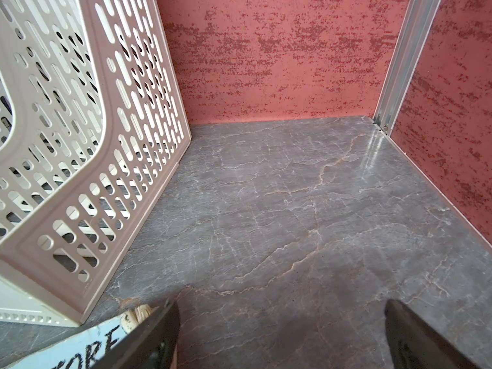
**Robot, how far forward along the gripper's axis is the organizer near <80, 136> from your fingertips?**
26 centimeters

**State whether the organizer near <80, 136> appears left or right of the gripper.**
Left

